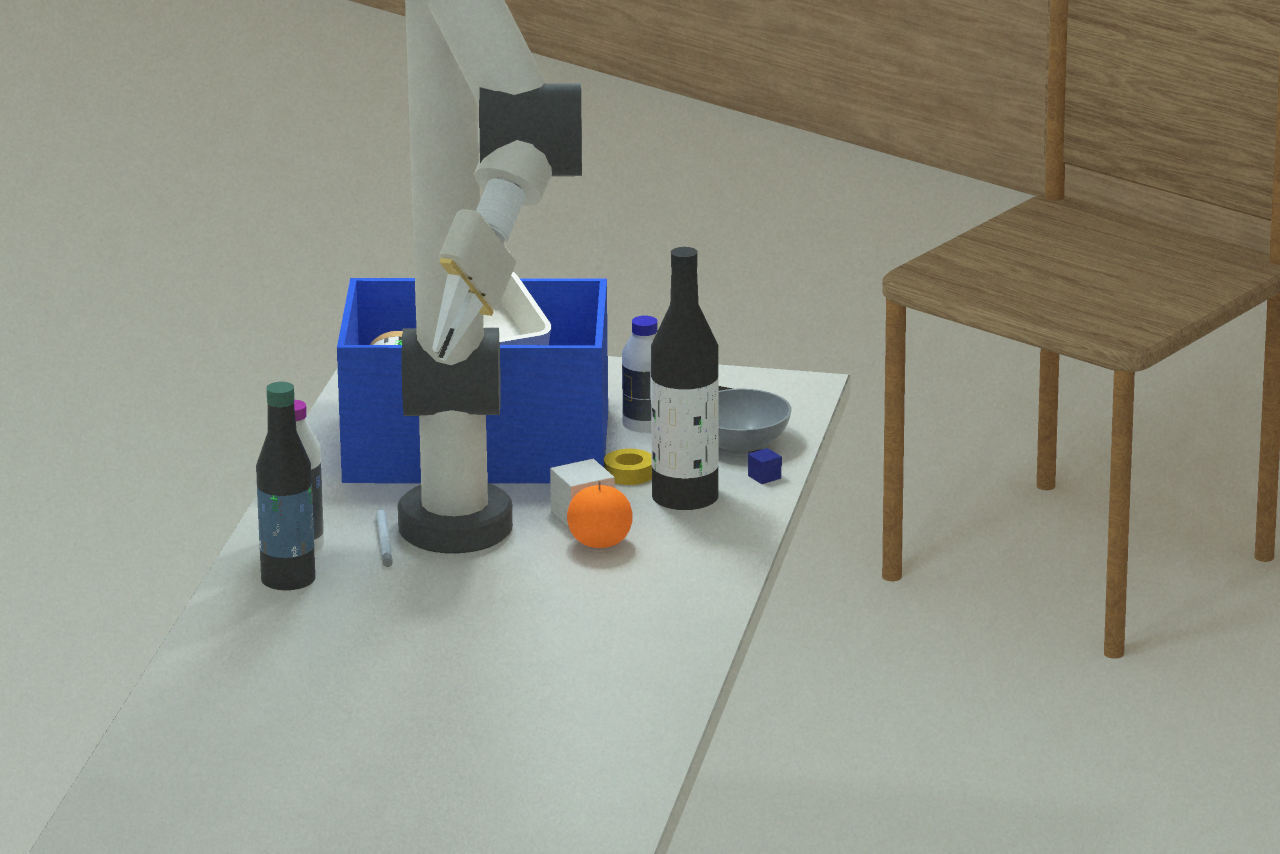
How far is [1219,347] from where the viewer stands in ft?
25.254

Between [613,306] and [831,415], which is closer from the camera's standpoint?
[831,415]

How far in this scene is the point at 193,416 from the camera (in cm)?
749.4

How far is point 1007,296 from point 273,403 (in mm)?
1684

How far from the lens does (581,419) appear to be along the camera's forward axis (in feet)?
18.358

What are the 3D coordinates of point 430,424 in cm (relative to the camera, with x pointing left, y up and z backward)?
(23.2, 0.3, -543.8)

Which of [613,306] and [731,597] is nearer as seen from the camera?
[731,597]

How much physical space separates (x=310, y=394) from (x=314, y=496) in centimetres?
212.4

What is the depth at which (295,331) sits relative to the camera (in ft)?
25.534

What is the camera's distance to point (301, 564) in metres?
5.382

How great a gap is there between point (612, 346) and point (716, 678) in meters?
2.559

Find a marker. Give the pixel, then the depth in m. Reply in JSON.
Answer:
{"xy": [384, 538], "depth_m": 5.479}

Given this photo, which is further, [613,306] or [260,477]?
[613,306]

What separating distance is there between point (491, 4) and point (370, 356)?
0.579 meters

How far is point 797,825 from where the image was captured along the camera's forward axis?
6336mm

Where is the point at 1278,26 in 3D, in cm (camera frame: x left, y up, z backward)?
(-87.0, 54.6, -670.1)

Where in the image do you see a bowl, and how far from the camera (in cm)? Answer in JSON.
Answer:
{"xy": [751, 419], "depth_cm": 575.5}

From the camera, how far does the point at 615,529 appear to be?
5445mm

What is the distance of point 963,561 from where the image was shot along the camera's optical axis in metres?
7.024
